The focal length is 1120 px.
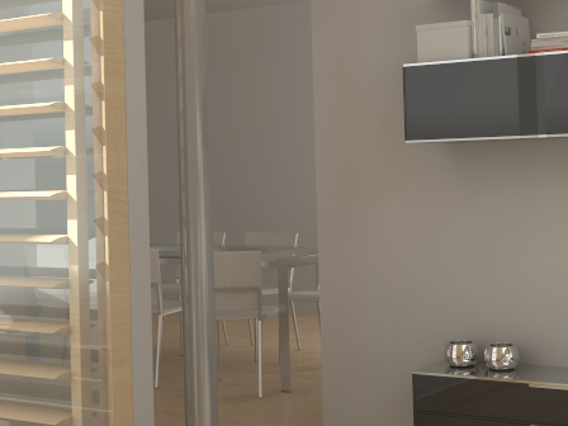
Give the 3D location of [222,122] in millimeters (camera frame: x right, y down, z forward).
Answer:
(-555, -827, 10296)

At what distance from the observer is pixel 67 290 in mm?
3823

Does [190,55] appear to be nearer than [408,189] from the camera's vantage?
Yes

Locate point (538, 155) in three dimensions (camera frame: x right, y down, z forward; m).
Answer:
(1.00, -0.22, 4.35)

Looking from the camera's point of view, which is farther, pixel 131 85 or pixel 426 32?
pixel 426 32

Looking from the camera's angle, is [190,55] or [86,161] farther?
[190,55]

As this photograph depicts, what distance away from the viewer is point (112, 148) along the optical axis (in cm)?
397

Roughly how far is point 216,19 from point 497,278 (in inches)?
249

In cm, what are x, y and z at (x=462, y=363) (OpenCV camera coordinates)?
(70, 59, 441)

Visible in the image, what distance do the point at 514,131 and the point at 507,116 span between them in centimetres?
6

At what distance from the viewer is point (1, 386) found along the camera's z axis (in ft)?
11.9

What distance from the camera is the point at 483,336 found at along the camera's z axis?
4549 millimetres

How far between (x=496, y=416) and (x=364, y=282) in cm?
94

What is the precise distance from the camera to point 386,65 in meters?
4.76

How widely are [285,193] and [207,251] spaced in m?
5.64

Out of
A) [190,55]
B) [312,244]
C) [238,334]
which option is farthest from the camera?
[312,244]

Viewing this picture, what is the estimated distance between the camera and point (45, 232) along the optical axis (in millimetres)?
3744

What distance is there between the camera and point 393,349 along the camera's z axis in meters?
4.81

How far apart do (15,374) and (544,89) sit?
2.04m

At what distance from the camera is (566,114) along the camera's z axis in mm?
3959

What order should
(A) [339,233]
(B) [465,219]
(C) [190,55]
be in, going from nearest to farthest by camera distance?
1. (C) [190,55]
2. (B) [465,219]
3. (A) [339,233]

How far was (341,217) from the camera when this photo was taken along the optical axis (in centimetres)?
494

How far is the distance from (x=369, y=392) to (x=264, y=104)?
5.41m
